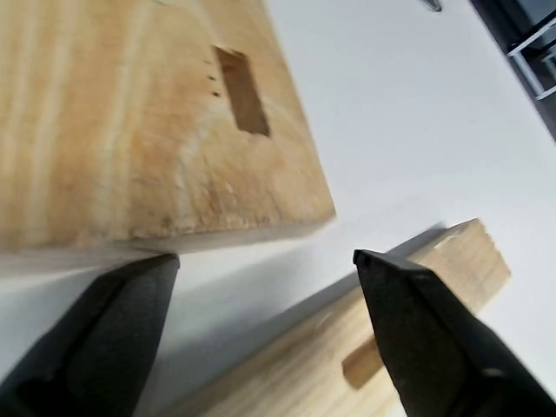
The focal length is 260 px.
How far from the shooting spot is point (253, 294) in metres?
0.109

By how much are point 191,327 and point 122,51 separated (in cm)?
9.7

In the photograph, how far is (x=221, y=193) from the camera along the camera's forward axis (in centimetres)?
8.7

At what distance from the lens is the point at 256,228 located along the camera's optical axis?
92 mm

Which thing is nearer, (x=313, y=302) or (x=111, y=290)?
(x=111, y=290)

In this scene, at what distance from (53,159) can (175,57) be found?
0.055 meters

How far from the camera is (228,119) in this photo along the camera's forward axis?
0.098 m

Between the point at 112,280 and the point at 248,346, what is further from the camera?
the point at 248,346

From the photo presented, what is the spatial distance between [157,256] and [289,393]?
0.205ft

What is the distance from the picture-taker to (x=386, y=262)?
8.0 cm

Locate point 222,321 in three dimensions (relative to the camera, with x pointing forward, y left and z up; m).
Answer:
(0.102, 0.020, -0.036)

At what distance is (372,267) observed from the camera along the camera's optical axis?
8.7 cm

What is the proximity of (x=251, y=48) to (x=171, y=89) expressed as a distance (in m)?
0.048

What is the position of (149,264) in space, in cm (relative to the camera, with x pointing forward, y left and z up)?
(7.9, 3.8, -1.1)

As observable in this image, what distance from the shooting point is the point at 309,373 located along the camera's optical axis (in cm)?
9.0

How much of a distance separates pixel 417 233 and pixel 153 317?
14.9 centimetres

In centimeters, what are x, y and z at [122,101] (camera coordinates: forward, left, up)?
(8.2, 4.8, 3.9)

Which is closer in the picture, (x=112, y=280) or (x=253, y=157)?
(x=112, y=280)

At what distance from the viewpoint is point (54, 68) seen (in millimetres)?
76

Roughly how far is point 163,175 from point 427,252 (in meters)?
0.127

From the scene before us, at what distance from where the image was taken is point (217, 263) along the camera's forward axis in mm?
107
